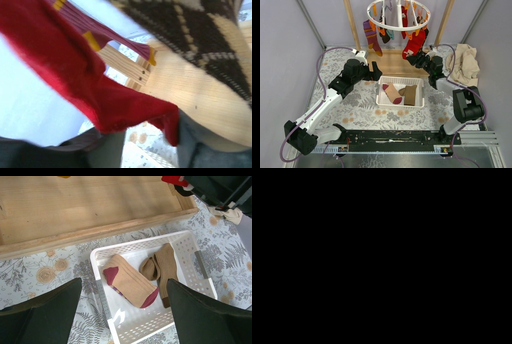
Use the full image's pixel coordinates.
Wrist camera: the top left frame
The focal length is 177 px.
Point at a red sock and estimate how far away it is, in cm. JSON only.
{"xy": [78, 71], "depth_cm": 8.8}
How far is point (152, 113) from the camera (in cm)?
10.7
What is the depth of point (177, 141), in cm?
12.0
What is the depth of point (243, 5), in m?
0.401
